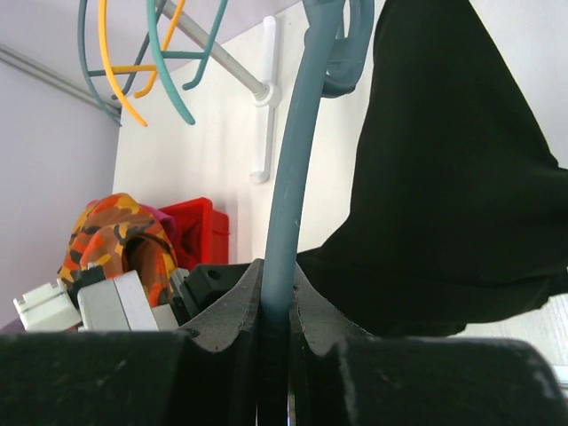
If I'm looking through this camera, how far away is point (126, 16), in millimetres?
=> 747 millimetres
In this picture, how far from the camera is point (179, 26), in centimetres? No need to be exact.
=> 51 centimetres
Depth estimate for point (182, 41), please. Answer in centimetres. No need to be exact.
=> 82 centimetres
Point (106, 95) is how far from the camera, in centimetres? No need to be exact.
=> 100 centimetres
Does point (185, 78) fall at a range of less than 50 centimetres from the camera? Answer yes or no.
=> no
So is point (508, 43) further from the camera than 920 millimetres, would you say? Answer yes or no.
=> no
